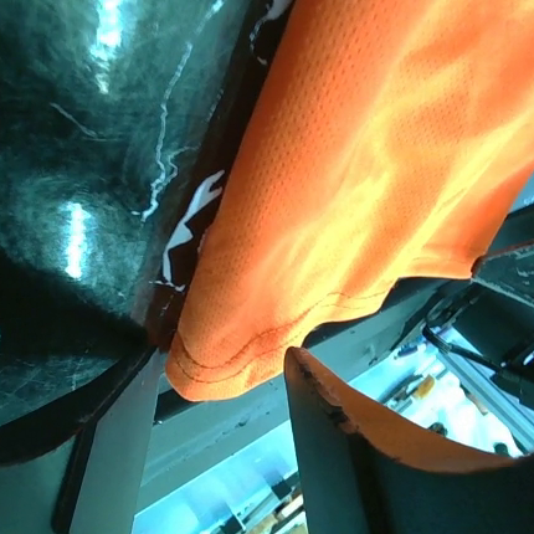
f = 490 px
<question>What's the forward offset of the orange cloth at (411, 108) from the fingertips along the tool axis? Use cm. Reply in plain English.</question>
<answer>The axial distance from the jaws to the orange cloth at (411, 108) is 2.5 centimeters.</answer>
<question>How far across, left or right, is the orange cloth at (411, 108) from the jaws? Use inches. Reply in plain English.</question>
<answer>The sideways correction needed to align the end effector with the orange cloth at (411, 108) is 1.8 inches to the right.</answer>
